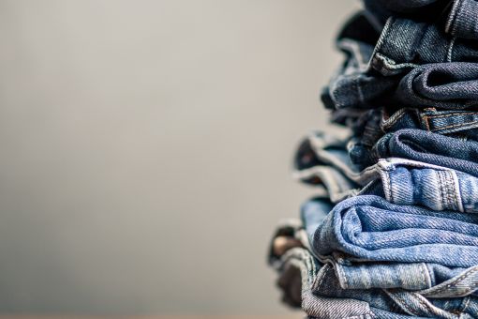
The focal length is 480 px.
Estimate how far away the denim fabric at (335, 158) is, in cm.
55.9
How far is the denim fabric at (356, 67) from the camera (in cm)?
42.2
